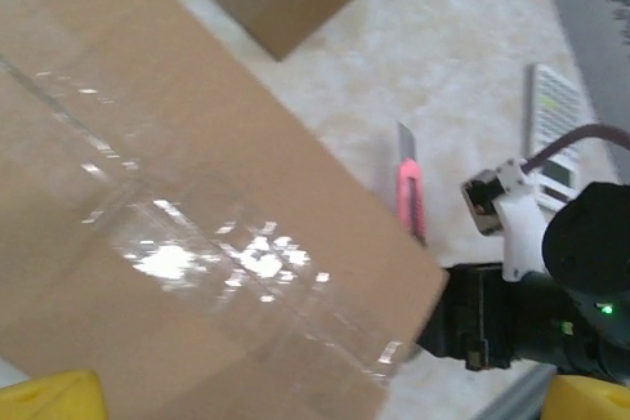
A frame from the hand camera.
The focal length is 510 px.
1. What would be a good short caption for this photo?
Robot workspace with taped cardboard
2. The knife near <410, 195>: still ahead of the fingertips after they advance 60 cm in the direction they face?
no
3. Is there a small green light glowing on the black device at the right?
Yes, a small green light is glowing on it.
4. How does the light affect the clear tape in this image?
The light reflects off the tape in bright, washed-out white patches.
